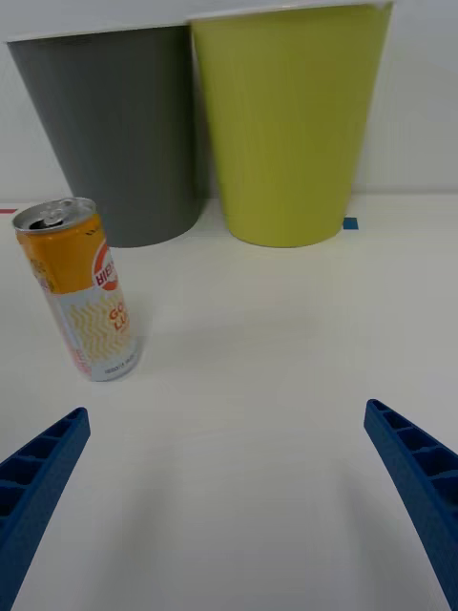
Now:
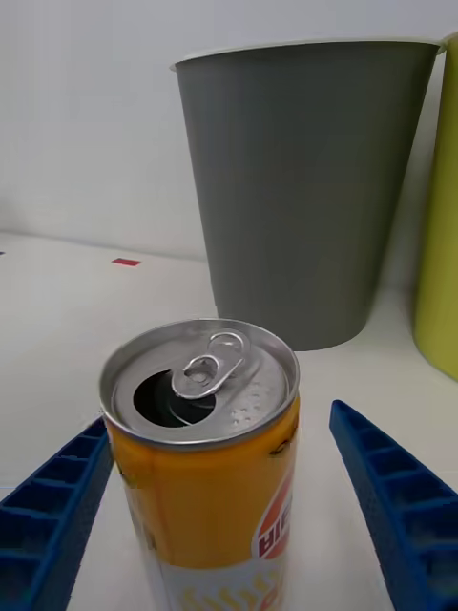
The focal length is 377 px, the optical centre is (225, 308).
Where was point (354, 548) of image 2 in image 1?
[176, 324]
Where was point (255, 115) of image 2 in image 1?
[74, 82]
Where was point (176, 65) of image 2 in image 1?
[9, 43]
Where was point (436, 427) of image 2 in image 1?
[229, 267]
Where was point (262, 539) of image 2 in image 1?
[97, 276]
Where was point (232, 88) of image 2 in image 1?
[53, 63]
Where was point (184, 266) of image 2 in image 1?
hidden
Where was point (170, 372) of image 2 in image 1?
[43, 219]
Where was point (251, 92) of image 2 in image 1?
[67, 66]
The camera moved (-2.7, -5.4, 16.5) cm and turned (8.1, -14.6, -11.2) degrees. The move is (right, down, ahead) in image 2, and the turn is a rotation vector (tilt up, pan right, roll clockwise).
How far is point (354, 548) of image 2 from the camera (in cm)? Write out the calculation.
Same point in image 1: (176, 324)
Lens distortion: too large to triangulate
Depth ≈ 18.2 cm
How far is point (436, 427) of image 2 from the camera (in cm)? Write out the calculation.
Same point in image 1: (229, 267)
Lens distortion: small
Corrected for the turn = (229, 267) rotated by (-8.1, 14.6, 11.2) degrees = (330, 331)
Parallax in x = 330 − 436 = -106 px
Pixels from centre = 330 − 225 = 105 px
Depth = (focal length × move right − pixels from centre × move ahead) ÷ parallax = (377 × (-2.7) − 105 × 16.5) ÷ (-106) = (-1017.9 − 1732.5) ÷ (-106) = -2750.4 ÷ (-106) = 25.9 cm
